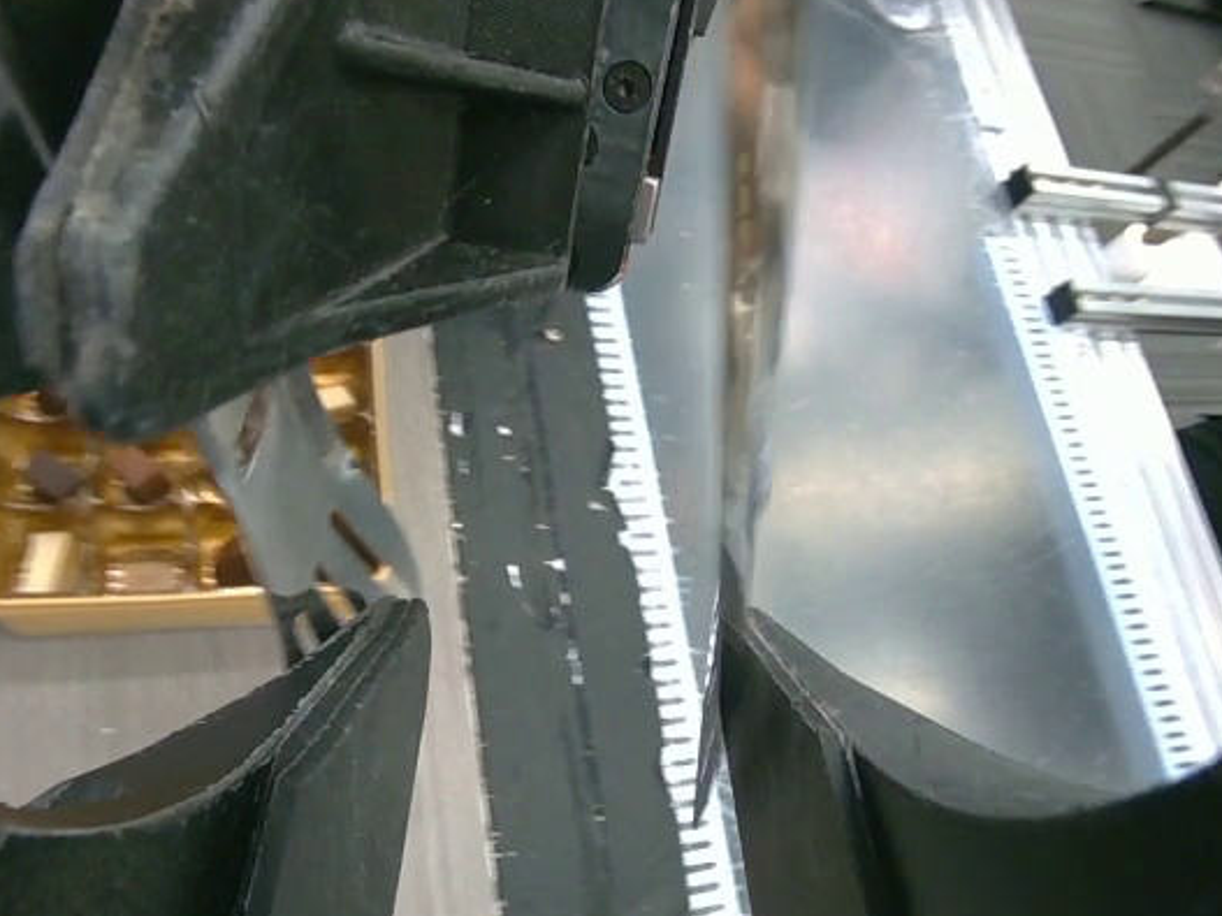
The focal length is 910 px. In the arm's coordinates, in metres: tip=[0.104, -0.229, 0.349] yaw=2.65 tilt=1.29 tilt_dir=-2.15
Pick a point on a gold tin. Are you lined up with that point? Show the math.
Gold tin: pixel (172, 539)
Going straight down, the gripper lands at: (378, 800)
Gap right in the picture ≈ -0.110 m
Gap up in the picture ≈ 0.119 m
Picture right, in the arm's axes = (cos(yaw), sin(yaw)) = (cos(2.65), sin(2.65)) = (-0.882, 0.472)
Picture up, in the arm's axes = (-sin(yaw), cos(yaw)) = (-0.472, -0.882)
Move = gap right × picture right + gap up × picture up = -0.110 × (-0.882, 0.472) + 0.119 × (-0.472, -0.882) = (0.041, -0.157) m
New position = tip + move = (0.104, -0.229) + (0.041, -0.157) = (0.145, -0.386) m
Distance to move = √(0.041² + (-0.157)²) = 0.162 m
Lined up (within 0.02 m)? 0.162 ≥ 0.02, so no
